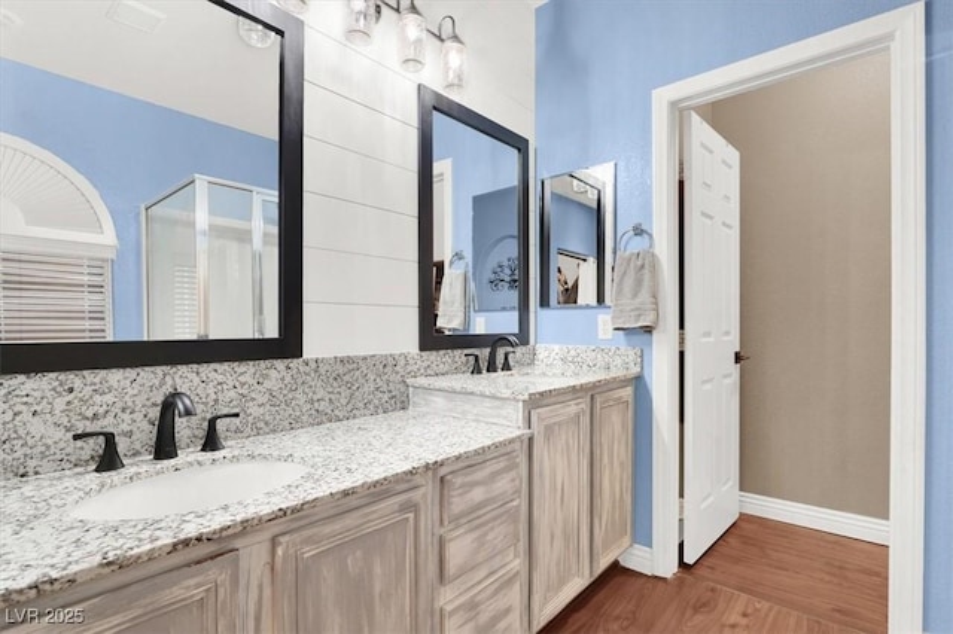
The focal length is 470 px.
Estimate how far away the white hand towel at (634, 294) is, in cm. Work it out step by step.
Edges: (635, 250), (634, 328)
Real size ≈ 35.5 cm
Apparent size = sqrt((635 - 634)^2 + (328 - 250)^2) = 78 px
Depth = focal length * real size / apparent size = 470 * 35.5 / 78 = 213.9 cm
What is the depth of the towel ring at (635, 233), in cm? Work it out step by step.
Edges: (617, 239), (653, 239)
Real size ≈ 17.0 cm
Apparent size = 653 - 617 = 36 px
Depth = focal length * real size / apparent size = 470 * 17.0 / 36 = 221.9 cm
